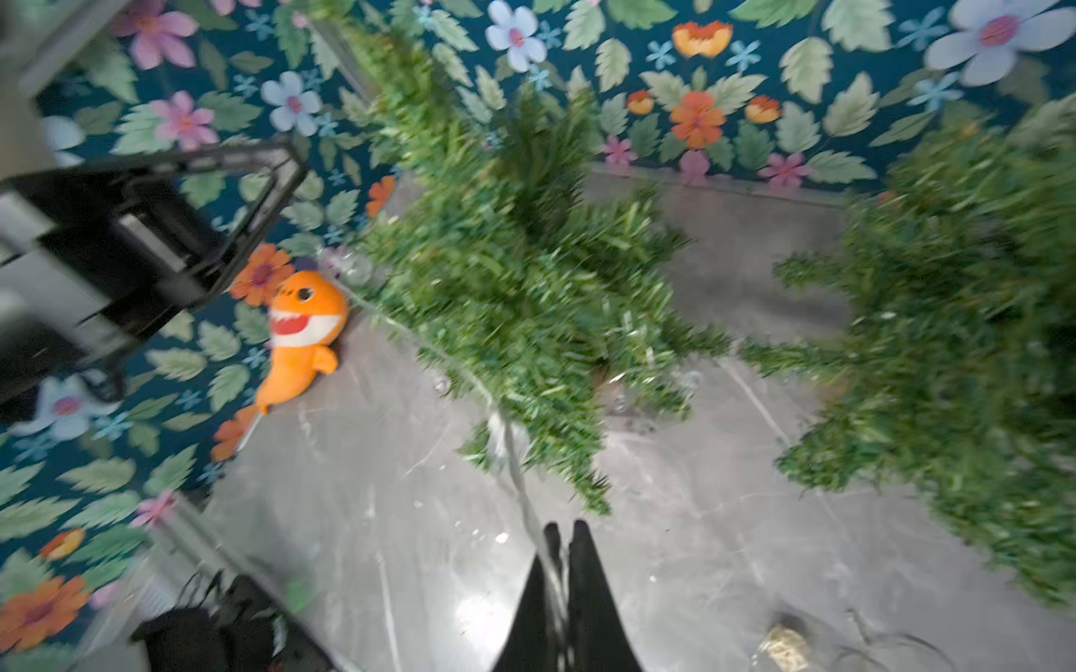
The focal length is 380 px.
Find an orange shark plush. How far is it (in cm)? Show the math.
Pixel: (308, 309)
Opposite edges: (295, 397), (314, 271)
Span in the image = √((314 - 295)² + (397 - 271)²) = 127 px
Real span ≈ 19.3 cm
Distance = focal length · real span / span in the image = 380 · 19.3 / 127 = 57.7 cm
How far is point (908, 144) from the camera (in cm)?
41.1
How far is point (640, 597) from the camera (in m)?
0.394
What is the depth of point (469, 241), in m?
0.148
